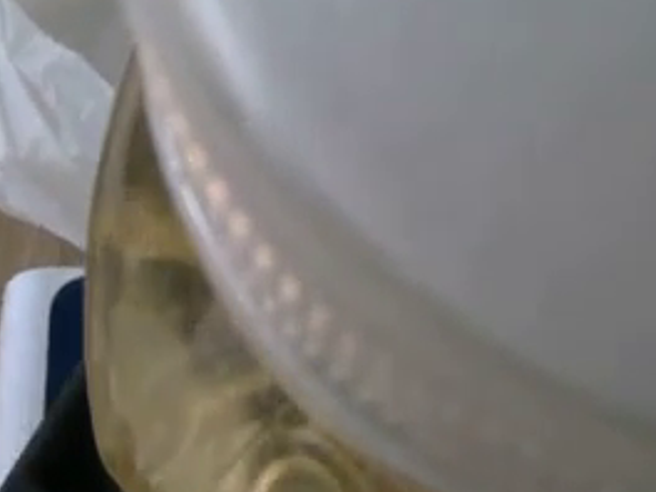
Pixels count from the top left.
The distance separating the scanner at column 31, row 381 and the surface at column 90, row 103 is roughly 3.0 in.
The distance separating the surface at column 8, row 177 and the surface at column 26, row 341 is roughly 2.4 in.
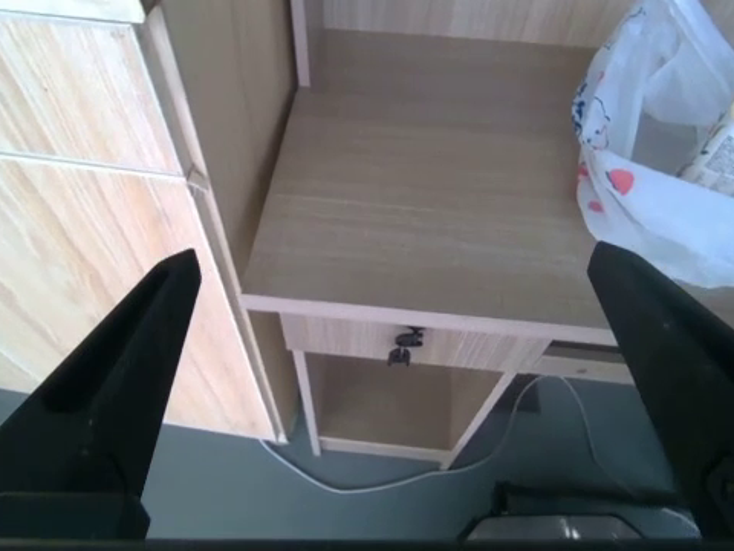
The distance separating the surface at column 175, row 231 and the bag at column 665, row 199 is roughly 17.6 in.
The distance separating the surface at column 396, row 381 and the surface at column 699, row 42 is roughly 29.0 in.
